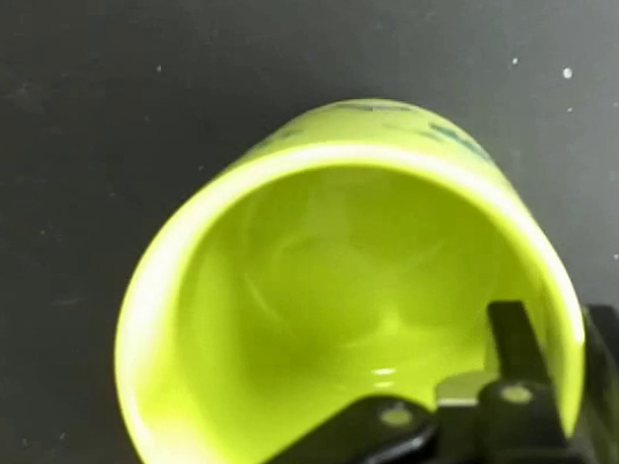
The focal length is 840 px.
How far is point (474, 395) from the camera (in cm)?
13.8
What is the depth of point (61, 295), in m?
0.249
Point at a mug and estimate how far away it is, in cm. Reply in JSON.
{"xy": [343, 253], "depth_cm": 23.2}
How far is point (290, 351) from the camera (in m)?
0.225
